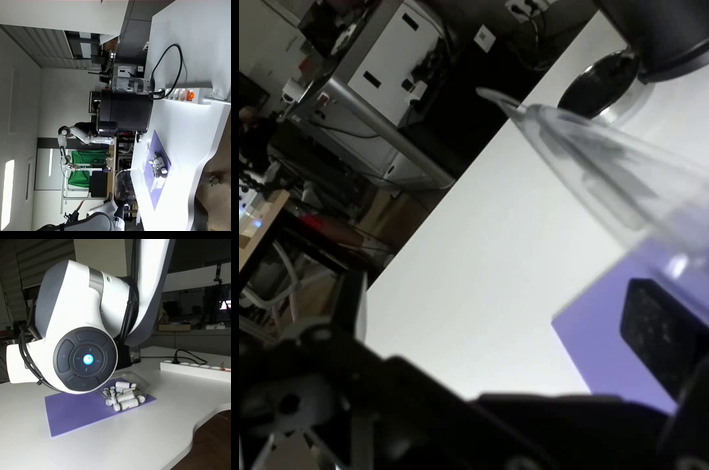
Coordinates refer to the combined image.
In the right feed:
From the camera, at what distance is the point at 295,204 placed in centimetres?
143.2

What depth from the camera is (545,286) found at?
1.427ft

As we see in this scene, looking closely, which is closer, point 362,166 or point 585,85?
point 585,85

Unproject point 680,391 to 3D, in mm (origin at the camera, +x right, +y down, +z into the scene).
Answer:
(55, 42, 138)

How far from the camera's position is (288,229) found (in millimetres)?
1452

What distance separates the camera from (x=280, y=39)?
10.597 feet

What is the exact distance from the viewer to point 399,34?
1.71m

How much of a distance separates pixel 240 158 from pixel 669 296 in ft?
5.68

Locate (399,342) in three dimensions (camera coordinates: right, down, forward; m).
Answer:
(-0.089, 0.128, 0.561)

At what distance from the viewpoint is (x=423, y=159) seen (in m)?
1.85

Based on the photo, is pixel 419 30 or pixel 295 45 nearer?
pixel 419 30

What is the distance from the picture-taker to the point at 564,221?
465 millimetres

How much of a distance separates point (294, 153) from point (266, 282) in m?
0.92

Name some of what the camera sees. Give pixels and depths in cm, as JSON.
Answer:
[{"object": "round dark dish", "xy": [600, 84], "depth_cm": 48.4}]

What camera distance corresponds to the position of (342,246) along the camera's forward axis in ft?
5.09

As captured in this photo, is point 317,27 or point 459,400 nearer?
point 459,400

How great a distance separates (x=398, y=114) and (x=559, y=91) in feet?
3.97

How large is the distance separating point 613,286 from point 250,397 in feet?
1.06
